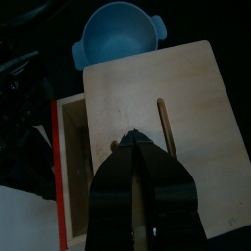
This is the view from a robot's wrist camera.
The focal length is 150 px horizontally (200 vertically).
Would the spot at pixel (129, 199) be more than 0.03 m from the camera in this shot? Yep
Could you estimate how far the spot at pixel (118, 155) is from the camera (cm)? 10 cm
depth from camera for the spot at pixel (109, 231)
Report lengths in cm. 7 cm
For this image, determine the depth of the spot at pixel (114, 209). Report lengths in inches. 3 in
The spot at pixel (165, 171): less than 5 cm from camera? Nope
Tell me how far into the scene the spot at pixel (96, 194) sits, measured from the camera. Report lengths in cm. 7 cm
